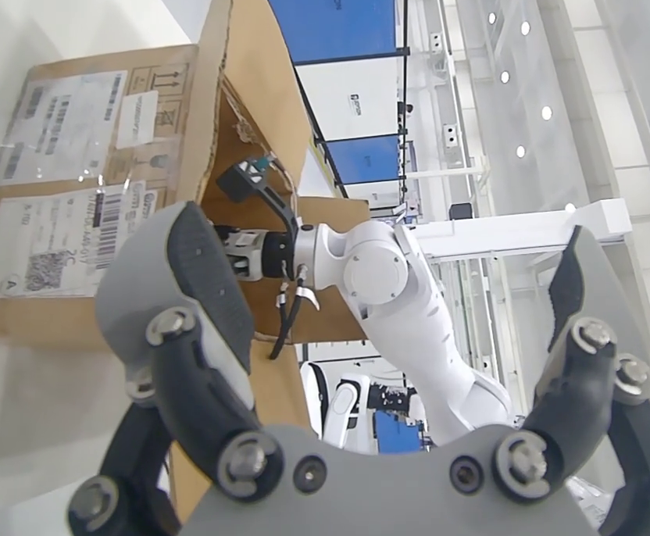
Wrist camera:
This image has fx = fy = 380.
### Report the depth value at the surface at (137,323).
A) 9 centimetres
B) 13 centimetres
A

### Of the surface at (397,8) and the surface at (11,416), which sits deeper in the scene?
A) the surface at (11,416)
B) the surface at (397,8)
B

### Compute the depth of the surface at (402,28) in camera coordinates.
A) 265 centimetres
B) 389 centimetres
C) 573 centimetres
A

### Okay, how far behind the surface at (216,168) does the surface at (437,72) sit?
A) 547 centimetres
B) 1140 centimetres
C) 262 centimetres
A

